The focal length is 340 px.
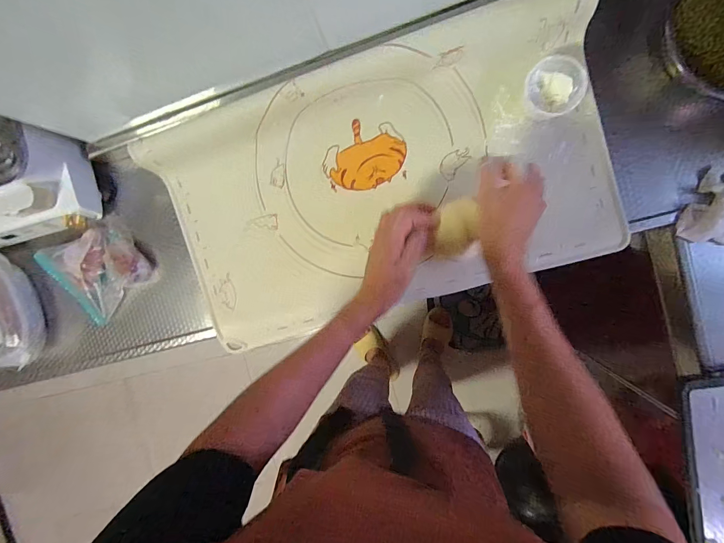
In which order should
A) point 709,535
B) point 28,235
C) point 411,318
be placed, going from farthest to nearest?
point 411,318
point 28,235
point 709,535

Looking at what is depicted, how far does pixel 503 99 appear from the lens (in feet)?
1.701

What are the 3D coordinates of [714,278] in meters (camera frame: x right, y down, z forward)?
(0.521, 0.010, 0.505)

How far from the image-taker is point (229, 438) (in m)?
0.355

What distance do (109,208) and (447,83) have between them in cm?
61.3

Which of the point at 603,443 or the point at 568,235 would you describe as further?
the point at 568,235

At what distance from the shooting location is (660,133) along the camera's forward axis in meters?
0.500

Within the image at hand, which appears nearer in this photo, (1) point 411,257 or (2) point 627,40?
(1) point 411,257

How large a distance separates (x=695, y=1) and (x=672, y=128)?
0.159m

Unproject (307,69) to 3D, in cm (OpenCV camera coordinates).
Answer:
(-7.9, -29.3, 49.6)

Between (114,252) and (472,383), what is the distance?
4.033ft

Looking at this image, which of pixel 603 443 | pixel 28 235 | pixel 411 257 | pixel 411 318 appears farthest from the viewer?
pixel 411 318

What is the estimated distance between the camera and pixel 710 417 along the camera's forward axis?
0.504 meters

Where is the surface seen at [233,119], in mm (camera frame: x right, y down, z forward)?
(-206, -244, 549)

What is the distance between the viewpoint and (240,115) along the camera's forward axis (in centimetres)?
54.7

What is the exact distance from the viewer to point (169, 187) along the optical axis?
59.0 cm

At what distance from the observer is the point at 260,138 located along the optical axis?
1.828 ft

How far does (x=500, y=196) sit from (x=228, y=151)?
0.438 m

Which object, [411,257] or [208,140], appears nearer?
[411,257]

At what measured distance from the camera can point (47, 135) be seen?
1.703 ft

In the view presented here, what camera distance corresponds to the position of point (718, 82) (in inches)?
18.67

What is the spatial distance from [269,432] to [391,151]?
434 mm

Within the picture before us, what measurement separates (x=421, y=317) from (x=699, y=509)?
899 mm
